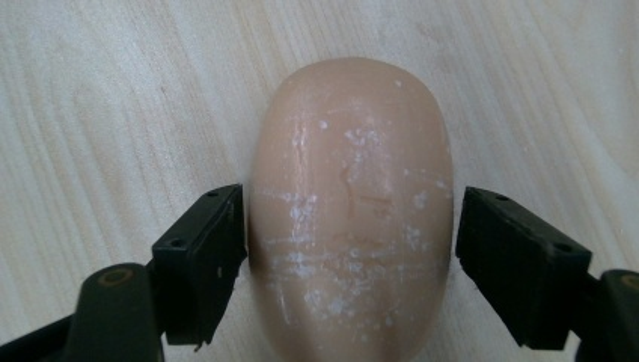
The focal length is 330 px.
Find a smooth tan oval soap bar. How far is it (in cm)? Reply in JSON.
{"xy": [351, 195], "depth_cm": 7.1}
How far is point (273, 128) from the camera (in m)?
0.076
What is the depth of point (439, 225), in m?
0.076
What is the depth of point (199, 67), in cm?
10.7
